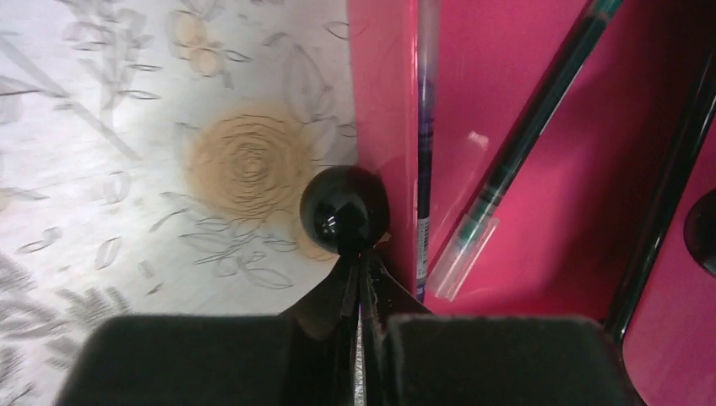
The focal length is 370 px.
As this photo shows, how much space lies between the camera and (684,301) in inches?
4.93

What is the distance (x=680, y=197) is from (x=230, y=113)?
15.3 centimetres

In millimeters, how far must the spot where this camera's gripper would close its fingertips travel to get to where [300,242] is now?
25

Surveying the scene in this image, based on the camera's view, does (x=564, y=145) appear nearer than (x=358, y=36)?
No

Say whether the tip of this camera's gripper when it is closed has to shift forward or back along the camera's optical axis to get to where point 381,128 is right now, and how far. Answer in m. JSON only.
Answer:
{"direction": "back", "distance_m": 0.031}

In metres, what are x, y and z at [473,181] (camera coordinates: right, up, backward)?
(0.049, 0.011, -0.161)

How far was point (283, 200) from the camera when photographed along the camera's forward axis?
142 mm

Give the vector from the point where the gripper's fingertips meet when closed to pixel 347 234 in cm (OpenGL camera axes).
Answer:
(-0.4, 0.9, 2.7)

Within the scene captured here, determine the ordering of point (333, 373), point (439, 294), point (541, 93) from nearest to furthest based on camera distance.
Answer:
point (333, 373) < point (541, 93) < point (439, 294)

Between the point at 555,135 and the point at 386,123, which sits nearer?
the point at 386,123

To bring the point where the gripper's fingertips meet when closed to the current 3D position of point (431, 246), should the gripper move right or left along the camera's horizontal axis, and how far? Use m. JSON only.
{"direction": "right", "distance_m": 0.033}

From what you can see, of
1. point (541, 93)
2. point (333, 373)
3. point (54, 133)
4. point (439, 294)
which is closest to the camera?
point (333, 373)

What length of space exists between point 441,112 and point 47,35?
0.125m

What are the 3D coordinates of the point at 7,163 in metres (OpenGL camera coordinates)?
(-0.102, 0.013, -0.104)

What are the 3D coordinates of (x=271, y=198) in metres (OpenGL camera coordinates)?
(-0.034, 0.003, -0.139)

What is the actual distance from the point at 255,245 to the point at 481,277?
0.365 ft

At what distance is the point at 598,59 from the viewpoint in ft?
0.493

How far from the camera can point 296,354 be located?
32mm

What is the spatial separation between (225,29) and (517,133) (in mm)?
118

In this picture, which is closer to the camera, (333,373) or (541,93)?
(333,373)

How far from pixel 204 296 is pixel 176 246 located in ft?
0.083

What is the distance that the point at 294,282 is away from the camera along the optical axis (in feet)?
0.522

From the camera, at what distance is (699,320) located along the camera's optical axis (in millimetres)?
122

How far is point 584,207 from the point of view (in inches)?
7.08

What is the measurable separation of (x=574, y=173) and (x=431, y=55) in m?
0.092

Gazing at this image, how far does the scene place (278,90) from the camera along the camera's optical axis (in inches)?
4.89

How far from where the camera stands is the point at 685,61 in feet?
0.511
